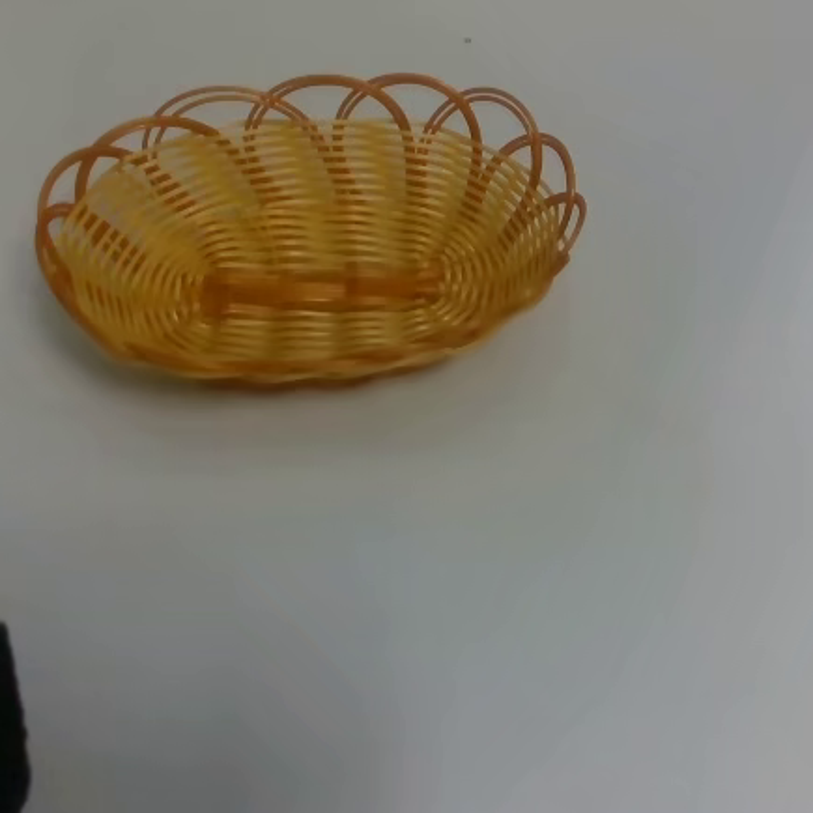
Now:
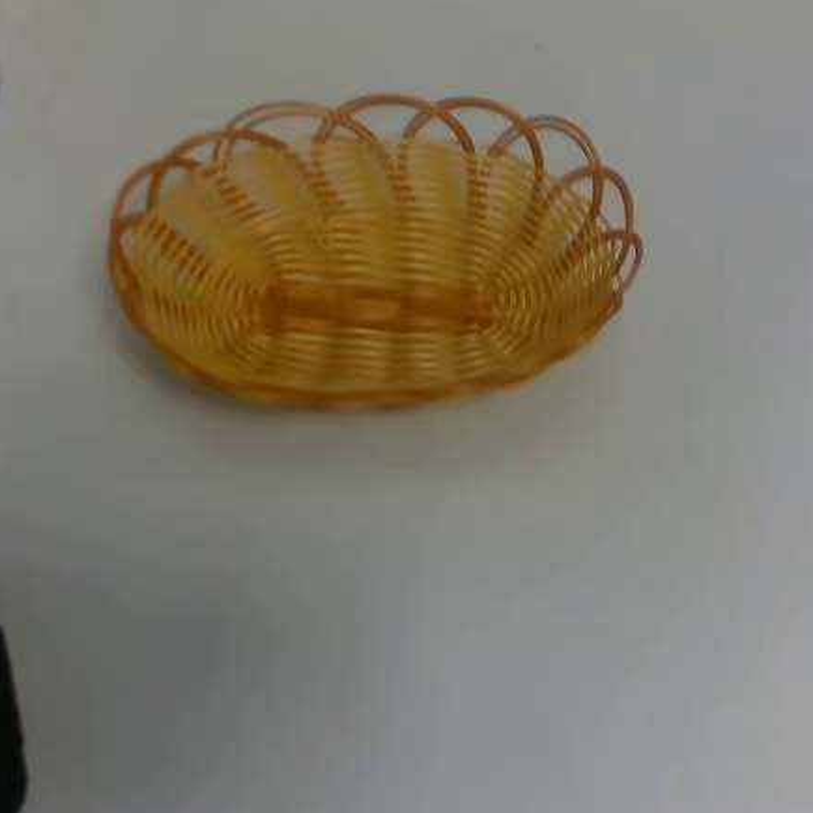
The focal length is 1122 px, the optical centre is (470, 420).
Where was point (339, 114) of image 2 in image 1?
[270, 98]
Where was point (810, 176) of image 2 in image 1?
[746, 148]
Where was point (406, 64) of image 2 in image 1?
[337, 63]
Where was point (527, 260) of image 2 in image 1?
[471, 235]
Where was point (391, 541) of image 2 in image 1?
[348, 519]
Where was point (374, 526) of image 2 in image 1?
[330, 506]
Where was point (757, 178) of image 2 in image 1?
[695, 152]
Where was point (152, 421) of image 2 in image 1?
[92, 416]
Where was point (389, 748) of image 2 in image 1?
[357, 728]
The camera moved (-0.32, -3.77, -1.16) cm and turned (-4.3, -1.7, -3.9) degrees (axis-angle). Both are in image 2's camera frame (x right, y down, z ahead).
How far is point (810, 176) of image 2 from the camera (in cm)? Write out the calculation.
Match in image 1: (746, 148)
Lens distortion: small
Corrected for the turn = (746, 148) rotated by (4.3, 1.7, 3.9) degrees = (809, 76)
Disparity in y = 76 - 176 = -100 px
Pixels from centre = 76 - 420 = -344 px
Depth = (focal length * move down - pixels from centre * move ahead) / disparity = (1122 * (-3.77) - (-344) * (-1.16)) / (-100) = (-4229.94 - 399.04) / (-100) = -4628.98 / (-100) = 46.3 cm
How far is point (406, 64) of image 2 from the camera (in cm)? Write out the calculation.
Match in image 1: (337, 63)
Lens distortion: small
Corrected for the turn = (337, 63) rotated by (4.3, 1.7, 3.9) degrees = (396, -38)
Disparity in y = -38 - 64 = -102 px
Pixels from centre = -38 - 420 = -458 px
Depth = (focal length * move down - pixels from centre * move ahead) / disparity = (1122 * (-3.77) - (-458) * (-1.16)) / (-102) = (-4229.94 - 531.28) / (-102) = -4761.22 / (-102) = 46.7 cm
